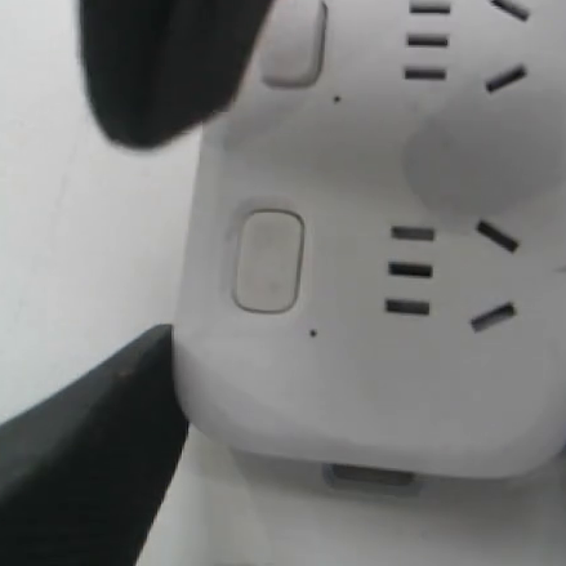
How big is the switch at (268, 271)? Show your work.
Real span ≈ 1.8 cm
Edge pixels: (264, 312), (274, 211)
Span in pixels = √((274 - 264)² + (312 - 211)²) = 101 px
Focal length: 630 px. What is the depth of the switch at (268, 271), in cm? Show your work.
Distance from the camera = focal length × real span / span in pixels = 630 × 1.8 / 101 = 11.2 cm
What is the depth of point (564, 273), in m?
0.104
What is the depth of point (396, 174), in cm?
11.0
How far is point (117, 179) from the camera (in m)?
0.148
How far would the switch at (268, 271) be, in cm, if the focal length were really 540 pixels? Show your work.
Distance from the camera = focal length × real span / span in pixels = 540 × 1.8 / 101 = 9.6 cm
